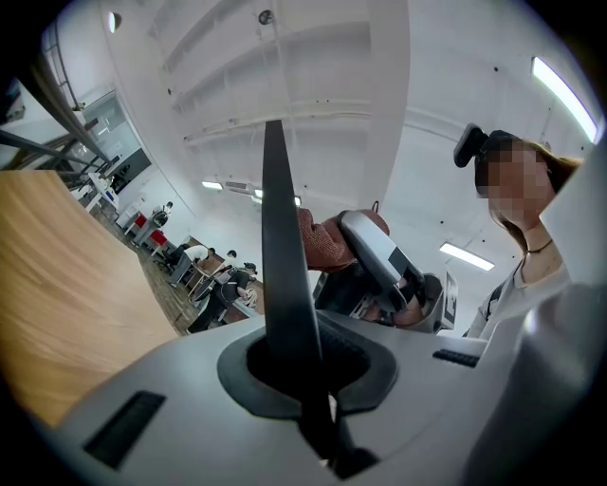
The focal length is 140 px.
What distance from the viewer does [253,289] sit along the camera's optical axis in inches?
136.11

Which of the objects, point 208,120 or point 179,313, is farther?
point 208,120

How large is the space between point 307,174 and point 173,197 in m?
4.90

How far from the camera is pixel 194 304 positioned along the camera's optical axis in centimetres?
289.6

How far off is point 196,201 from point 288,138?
468.3 centimetres

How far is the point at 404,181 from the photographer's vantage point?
2053mm

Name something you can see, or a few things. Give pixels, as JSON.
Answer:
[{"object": "thin dark blade", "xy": [285, 265]}]

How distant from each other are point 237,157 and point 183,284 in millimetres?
4096

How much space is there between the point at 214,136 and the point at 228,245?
3.33 m

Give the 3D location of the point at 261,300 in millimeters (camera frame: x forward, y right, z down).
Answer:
(3428, -1024, 1487)

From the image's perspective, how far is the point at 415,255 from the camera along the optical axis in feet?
9.85

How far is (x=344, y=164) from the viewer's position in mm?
2401

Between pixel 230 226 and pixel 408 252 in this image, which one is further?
pixel 230 226

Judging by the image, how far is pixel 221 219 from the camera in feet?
16.67

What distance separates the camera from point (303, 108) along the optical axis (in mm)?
1890

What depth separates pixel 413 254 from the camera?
9.946 ft

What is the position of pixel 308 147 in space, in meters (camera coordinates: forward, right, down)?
(2.454, 0.131, -1.791)

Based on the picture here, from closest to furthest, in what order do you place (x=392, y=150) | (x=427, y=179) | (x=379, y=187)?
(x=392, y=150) < (x=379, y=187) < (x=427, y=179)
